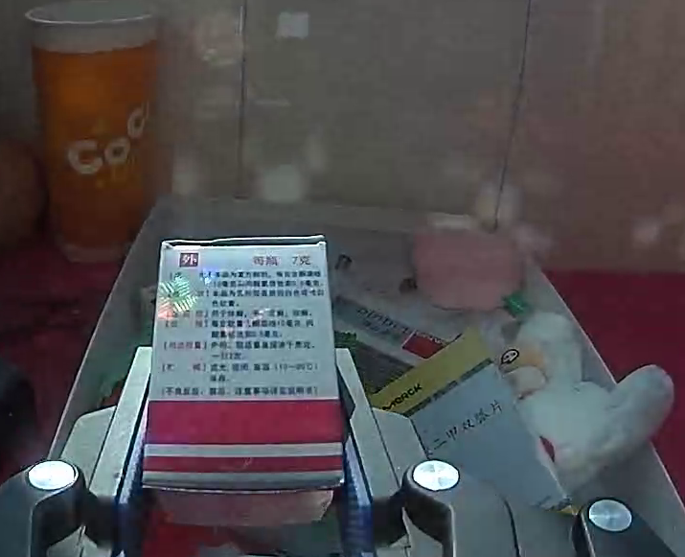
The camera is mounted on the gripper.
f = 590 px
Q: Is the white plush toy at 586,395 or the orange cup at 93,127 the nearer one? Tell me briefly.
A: The white plush toy is in front.
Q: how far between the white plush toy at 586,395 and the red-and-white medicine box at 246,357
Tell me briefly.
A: Roughly 7.4 in.
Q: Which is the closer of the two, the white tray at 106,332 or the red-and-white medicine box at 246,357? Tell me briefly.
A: I'd say the red-and-white medicine box.
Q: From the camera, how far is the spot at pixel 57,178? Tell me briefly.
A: Approximately 13.3 in.
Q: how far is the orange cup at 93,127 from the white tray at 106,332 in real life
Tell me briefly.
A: 5.2 in or so.
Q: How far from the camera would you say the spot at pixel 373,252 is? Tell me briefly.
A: Its depth is about 16.8 in.
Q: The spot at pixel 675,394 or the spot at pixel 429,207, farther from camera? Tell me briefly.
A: I'd go with the spot at pixel 429,207.
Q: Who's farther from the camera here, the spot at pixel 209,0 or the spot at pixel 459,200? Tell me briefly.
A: The spot at pixel 459,200 is the more distant one.
